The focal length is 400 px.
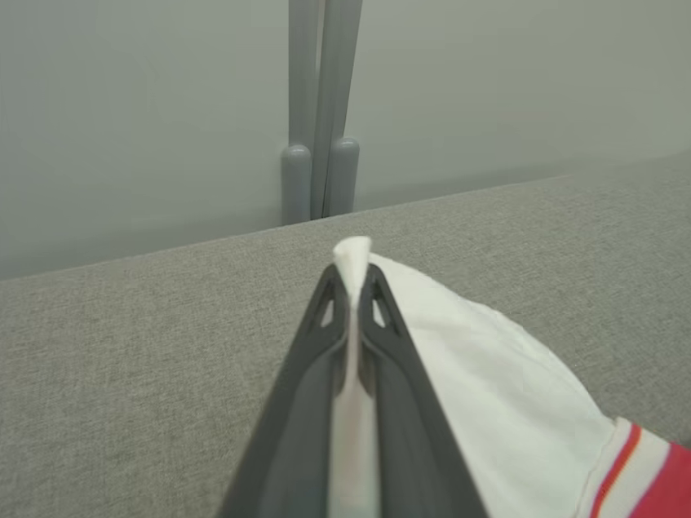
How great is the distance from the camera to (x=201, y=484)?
0.143 metres

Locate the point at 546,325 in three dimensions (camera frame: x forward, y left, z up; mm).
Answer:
(207, -104, -34)

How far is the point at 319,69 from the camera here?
0.459 m

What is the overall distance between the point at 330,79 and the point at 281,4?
0.102 m

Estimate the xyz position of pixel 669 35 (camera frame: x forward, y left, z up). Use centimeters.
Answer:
(61.6, -51.8, 35.7)

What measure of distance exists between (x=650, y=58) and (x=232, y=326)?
798 millimetres

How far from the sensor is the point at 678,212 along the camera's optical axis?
300mm

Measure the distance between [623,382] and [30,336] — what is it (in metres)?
0.277

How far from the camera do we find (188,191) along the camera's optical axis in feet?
1.683

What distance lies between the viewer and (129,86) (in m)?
0.394

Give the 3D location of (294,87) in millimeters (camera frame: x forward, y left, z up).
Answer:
(462, 58, 201)

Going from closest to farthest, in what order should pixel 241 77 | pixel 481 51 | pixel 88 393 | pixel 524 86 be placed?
pixel 88 393 < pixel 241 77 < pixel 481 51 < pixel 524 86

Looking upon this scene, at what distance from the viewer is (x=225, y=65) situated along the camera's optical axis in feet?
1.361

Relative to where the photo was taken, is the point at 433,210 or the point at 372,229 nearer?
the point at 372,229

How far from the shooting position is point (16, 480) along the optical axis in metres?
0.137

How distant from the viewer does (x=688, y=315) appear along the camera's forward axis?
221 mm

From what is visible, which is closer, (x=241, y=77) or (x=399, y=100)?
(x=241, y=77)

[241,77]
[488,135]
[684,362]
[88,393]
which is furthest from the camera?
[488,135]

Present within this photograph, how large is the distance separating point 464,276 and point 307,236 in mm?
95

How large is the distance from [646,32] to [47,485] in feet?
2.760

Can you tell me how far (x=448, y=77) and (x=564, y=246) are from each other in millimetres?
358

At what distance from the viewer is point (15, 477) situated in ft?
0.453

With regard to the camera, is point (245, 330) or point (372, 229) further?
point (372, 229)
